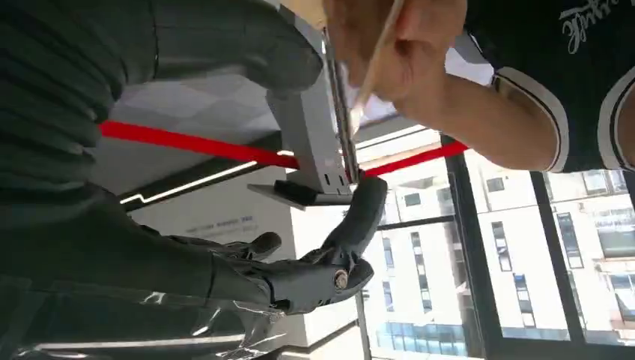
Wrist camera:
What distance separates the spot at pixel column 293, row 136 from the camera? 1.42 metres
